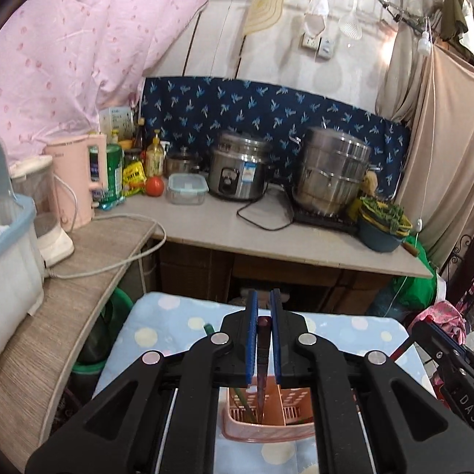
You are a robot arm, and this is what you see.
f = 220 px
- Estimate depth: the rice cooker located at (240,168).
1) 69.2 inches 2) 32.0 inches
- 2
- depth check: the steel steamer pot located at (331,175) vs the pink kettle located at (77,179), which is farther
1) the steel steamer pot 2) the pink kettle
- 1
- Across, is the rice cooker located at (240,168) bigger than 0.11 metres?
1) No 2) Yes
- 2
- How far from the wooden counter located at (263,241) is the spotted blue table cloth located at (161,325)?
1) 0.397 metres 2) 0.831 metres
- 1
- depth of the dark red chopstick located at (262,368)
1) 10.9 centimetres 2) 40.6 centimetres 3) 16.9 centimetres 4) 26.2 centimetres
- 1
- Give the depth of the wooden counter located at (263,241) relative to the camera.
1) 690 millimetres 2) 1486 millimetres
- 1
